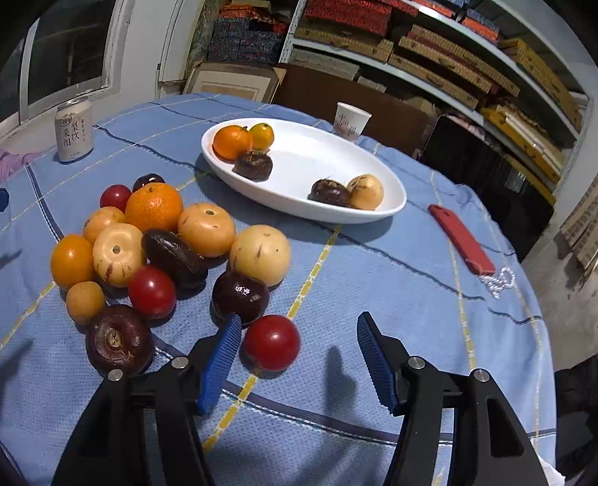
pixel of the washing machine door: no washing machine door visible
red tomato in view: true
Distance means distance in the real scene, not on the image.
dist pixel [248, 356] to pixel [448, 298]: 0.202 m
spatial distance pixel [195, 183] to pixel [316, 187]: 0.125 m
